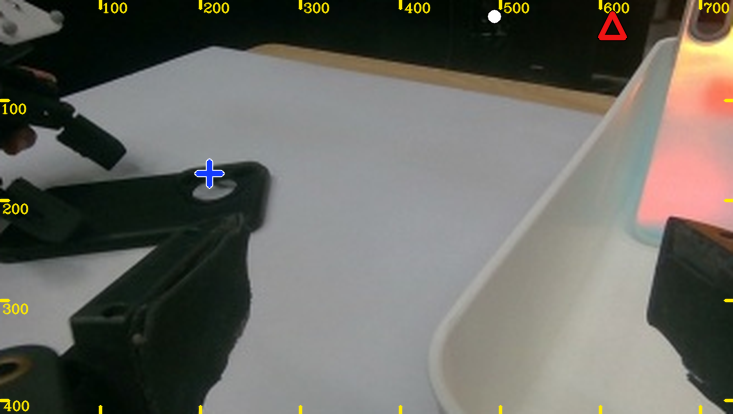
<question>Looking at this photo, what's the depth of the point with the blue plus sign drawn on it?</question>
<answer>Approx. 35.7 centimeters.</answer>
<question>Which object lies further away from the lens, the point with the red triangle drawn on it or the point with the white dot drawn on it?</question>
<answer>The point with the white dot drawn on it.</answer>
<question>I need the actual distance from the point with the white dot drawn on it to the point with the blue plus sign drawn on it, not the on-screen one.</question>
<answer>Approx. 182.5 centimeters.</answer>
